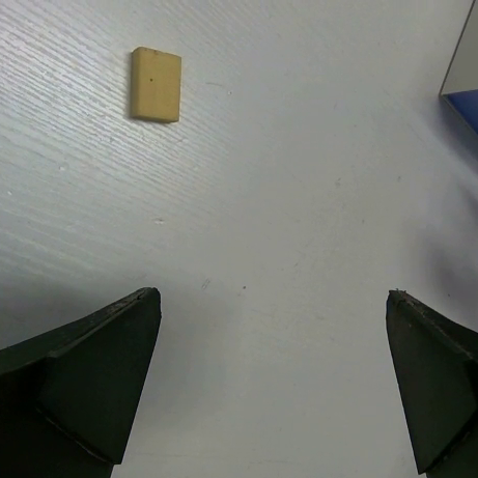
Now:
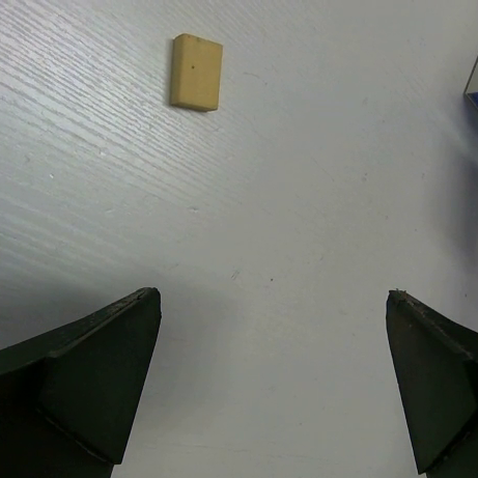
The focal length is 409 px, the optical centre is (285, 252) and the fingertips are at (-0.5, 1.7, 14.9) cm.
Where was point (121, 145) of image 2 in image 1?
[81, 159]
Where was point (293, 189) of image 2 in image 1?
[264, 196]
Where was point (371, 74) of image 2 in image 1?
[341, 79]
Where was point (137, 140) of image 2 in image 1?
[97, 154]
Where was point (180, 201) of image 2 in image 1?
[146, 213]
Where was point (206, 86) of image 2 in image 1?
[166, 98]
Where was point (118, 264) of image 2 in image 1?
[83, 278]
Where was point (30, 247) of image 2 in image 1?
out of view
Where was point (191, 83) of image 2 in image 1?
[150, 96]
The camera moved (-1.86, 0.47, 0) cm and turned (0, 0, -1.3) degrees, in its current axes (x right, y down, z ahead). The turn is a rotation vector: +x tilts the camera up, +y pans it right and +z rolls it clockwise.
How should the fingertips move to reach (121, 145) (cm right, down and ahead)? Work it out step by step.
In image 1: (81, 159)
Lens distortion: small
Corrected for the turn = (81, 159) rotated by (0, 0, 1.3) degrees = (83, 154)
Disparity in x = 83 - 121 = -38 px
Pixels from centre = 83 - 285 = -202 px
Depth = (focal length × move right - pixels from centre × move ahead) / disparity = (409 × (-1.86) - (-202) × 0) / (-38) = (-760.74 - 0) / (-38) = -760.74 / (-38) = 20.0 cm
Right of the camera = (x - centre x) × depth / focal length = (121 - 285) × 20.0 / 409 = -8.0 cm
Down from the camera = (y - centre y) × depth / focal length = (145 - 252) × 20.0 / 409 = -5.2 cm
Offset = (right, down, depth) - fingertips = (-8.0, -5.2, 20.0) - (-0.5, 1.7, 14.9) = (-7.5, -6.9, 5.1) cm
Is that point where the fingertips would close? no
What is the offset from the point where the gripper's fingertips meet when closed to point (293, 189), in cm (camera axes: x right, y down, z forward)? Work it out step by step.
In image 1: (264, 196)
Lens distortion: small
Corrected for the turn = (264, 196) rotated by (0, 0, 1.3) degrees = (265, 196)
Disparity in x = 265 - 293 = -28 px
Pixels from centre = 265 - 285 = -20 px
Depth = (focal length × move right - pixels from centre × move ahead) / disparity = (409 × (-1.86) - (-20) × 0) / (-28) = (-760.74 - 0) / (-28) = -760.74 / (-28) = 27.2 cm
Right of the camera = (x - centre x) × depth / focal length = (293 - 285) × 27.2 / 409 = 0.5 cm
Down from the camera = (y - centre y) × depth / focal length = (189 - 252) × 27.2 / 409 = -4.2 cm
Offset = (right, down, depth) - fingertips = (0.5, -4.2, 27.2) - (-0.5, 1.7, 14.9) = (1.0, -5.9, 12.3) cm
Is that point where the fingertips would close? no
